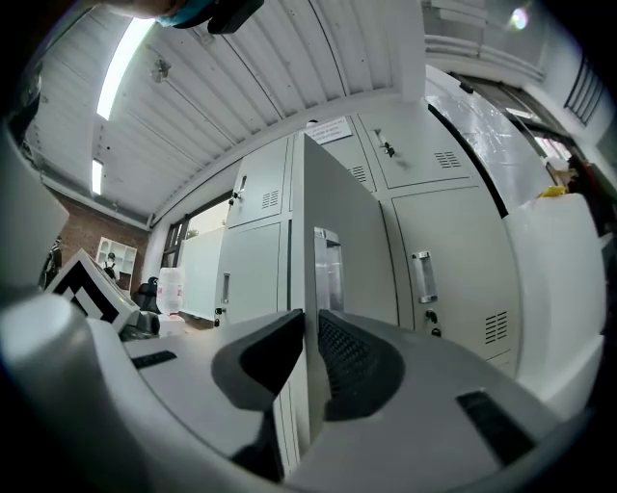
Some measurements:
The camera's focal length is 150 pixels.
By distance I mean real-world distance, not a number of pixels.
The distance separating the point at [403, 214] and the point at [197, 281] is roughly 2675 mm.
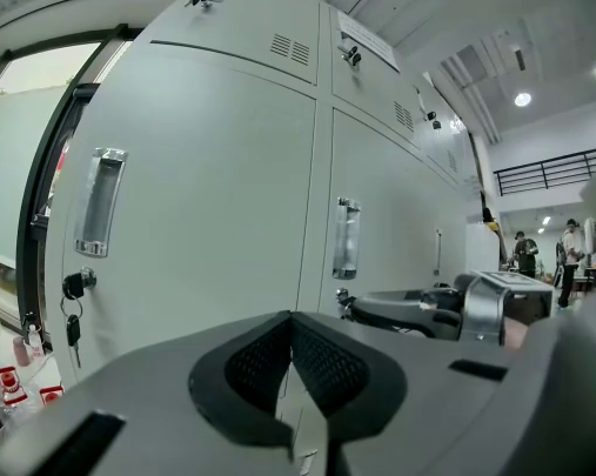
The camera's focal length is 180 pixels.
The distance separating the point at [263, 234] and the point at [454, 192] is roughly 589 mm.
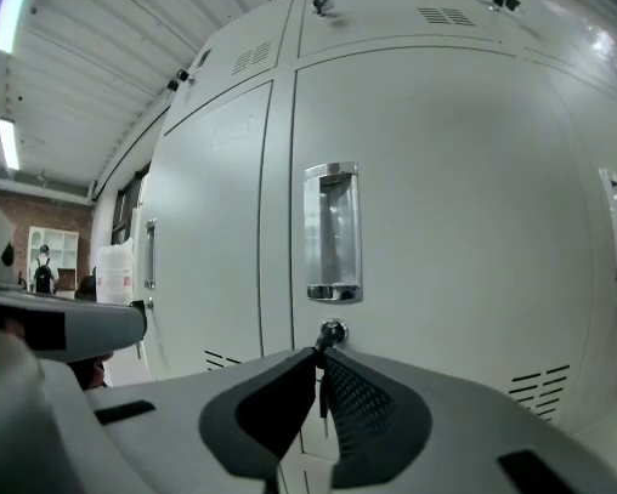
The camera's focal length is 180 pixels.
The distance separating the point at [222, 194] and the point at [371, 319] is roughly 185 mm.
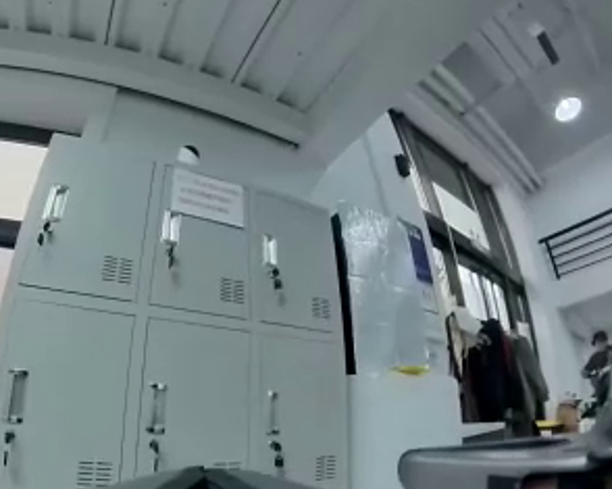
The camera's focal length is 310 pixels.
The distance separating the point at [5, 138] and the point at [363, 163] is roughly 2367 mm.
